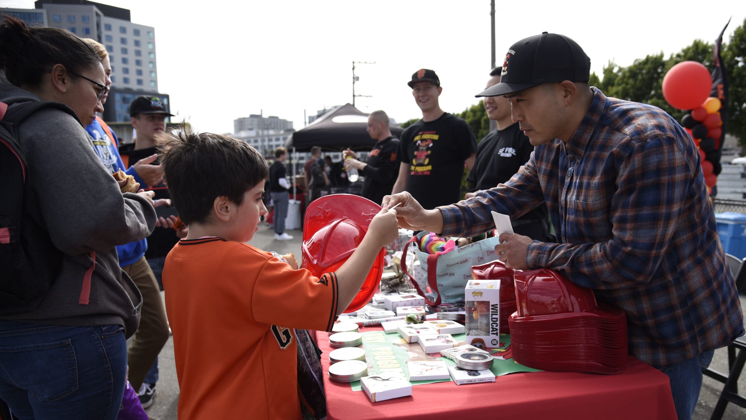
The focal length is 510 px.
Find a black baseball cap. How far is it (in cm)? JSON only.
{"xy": [541, 63], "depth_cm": 107.6}
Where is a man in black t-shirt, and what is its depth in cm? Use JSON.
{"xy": [506, 162], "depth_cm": 213.3}
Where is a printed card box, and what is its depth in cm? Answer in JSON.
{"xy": [482, 313], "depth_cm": 122.2}
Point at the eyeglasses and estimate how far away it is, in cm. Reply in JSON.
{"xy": [94, 82], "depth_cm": 120.0}
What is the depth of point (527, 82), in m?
1.09
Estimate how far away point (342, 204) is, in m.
1.32
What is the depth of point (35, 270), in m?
0.98
